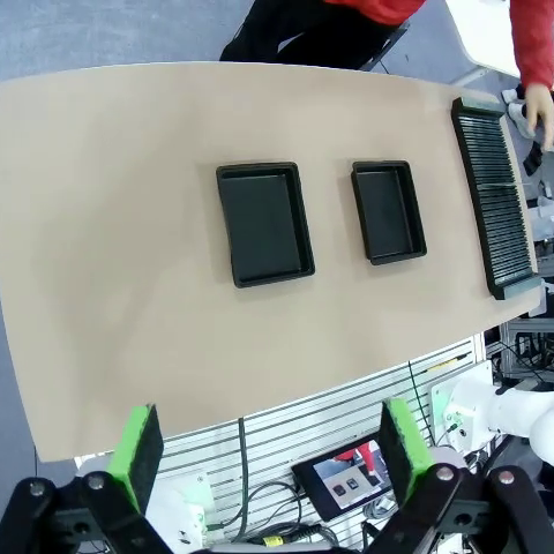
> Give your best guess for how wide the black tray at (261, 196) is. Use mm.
about 129 mm
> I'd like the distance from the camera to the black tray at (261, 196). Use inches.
about 26.4 in
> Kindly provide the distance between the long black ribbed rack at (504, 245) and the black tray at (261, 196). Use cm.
about 61.9 cm
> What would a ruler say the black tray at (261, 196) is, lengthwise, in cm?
about 18.8 cm
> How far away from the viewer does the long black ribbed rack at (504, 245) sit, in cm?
about 88.6 cm
